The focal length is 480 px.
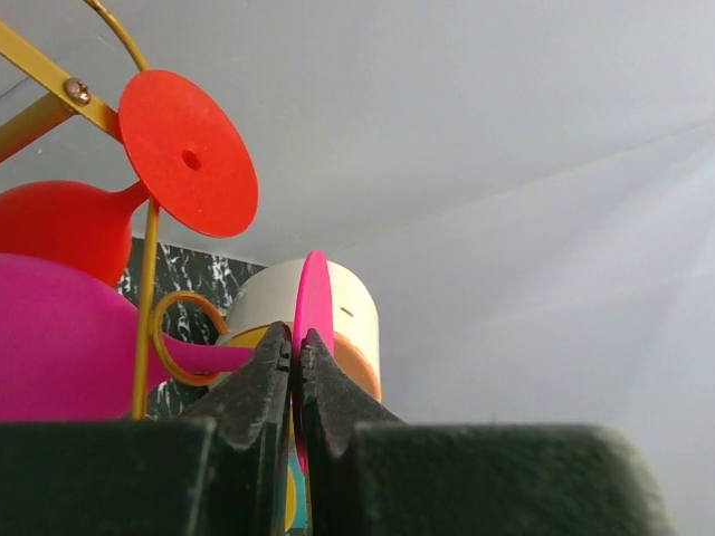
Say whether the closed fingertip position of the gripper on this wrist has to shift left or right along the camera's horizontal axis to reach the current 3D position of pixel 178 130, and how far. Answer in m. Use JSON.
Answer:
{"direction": "left", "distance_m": 0.053}

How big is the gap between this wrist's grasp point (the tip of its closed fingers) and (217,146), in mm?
102

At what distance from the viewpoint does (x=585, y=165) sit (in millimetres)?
964

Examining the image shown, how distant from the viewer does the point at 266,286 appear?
70.1cm

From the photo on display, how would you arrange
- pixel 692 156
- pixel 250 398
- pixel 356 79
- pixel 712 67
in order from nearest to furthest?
1. pixel 250 398
2. pixel 356 79
3. pixel 712 67
4. pixel 692 156

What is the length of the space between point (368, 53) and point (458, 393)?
0.718 metres

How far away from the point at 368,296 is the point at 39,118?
24.10 inches

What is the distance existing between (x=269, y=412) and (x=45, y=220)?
7.41 inches

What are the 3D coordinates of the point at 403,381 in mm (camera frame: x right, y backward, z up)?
(94, -1026, -237)

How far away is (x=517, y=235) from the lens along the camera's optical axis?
98.6 cm

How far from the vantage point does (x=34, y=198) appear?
21.1 centimetres

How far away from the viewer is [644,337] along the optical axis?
0.892 m

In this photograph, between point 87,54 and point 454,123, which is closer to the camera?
point 87,54

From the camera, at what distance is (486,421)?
97.0 centimetres

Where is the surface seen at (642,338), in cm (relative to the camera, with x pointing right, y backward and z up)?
(49.1, -89.1, -12.3)

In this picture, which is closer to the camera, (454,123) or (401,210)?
(454,123)

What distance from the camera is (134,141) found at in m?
0.166

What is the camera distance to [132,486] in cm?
2.9

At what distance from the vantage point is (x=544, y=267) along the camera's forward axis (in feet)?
3.156

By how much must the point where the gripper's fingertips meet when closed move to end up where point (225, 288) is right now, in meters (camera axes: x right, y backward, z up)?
(-0.219, -0.699, -0.018)

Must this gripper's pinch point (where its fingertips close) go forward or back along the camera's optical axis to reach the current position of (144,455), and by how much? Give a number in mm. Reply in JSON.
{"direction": "back", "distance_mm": 118}

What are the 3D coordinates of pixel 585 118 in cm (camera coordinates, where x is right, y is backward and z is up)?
(34.3, -77.3, 22.6)

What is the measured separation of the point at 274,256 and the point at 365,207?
233 mm

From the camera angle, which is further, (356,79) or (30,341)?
(356,79)

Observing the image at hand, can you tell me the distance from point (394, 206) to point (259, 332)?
41.4 centimetres

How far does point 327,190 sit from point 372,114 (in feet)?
0.634

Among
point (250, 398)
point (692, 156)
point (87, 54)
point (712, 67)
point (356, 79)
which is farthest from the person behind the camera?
point (692, 156)
